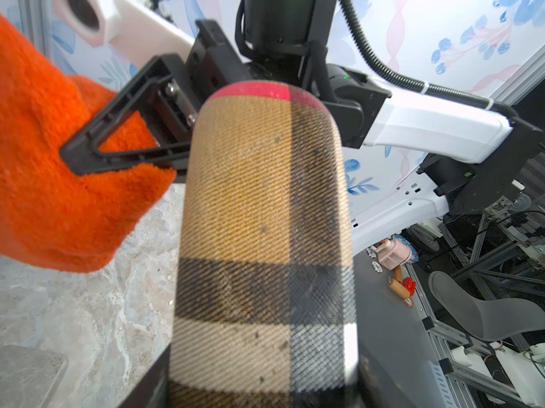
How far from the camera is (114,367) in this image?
0.934ft

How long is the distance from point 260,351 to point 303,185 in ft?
0.149

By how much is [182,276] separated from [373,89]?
0.748 feet

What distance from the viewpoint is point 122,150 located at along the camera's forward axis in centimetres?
11.6

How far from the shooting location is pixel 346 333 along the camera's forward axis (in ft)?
0.213

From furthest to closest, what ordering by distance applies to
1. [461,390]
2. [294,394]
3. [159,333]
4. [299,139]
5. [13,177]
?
[461,390], [159,333], [13,177], [299,139], [294,394]

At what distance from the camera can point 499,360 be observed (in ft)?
2.402

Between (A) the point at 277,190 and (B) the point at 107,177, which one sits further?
(B) the point at 107,177

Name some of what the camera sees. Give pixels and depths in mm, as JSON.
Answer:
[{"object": "cloth", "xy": [15, 141], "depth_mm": 98}, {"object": "case", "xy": [262, 230], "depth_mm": 67}]

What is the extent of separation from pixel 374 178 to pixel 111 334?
701 mm

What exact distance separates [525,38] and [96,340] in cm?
92.1

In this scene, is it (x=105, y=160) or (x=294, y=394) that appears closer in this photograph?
(x=294, y=394)

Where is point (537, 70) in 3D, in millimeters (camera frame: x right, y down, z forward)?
(565, -268, 512)

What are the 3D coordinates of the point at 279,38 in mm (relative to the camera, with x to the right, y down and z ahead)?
(4, -110, 165)

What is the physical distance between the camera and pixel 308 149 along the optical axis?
78mm

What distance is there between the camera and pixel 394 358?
54.4 centimetres

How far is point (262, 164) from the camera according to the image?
0.073m

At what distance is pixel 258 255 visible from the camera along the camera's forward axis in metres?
0.065
